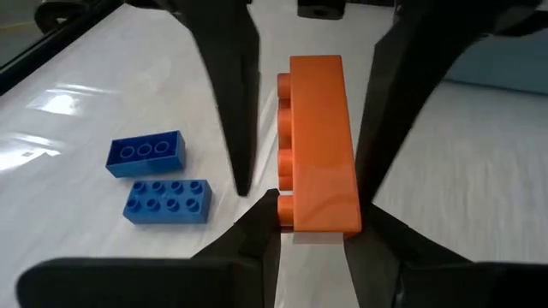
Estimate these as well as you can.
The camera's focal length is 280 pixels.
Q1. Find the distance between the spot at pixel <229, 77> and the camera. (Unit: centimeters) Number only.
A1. 9.5

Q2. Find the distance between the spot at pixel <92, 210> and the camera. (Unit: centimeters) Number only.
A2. 24.7

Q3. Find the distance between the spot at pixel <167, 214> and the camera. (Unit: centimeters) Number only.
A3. 21.8

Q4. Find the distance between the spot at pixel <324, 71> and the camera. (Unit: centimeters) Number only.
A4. 9.9

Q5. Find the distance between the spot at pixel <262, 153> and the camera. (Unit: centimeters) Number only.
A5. 27.6

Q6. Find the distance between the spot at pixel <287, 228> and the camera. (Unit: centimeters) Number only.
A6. 9.1

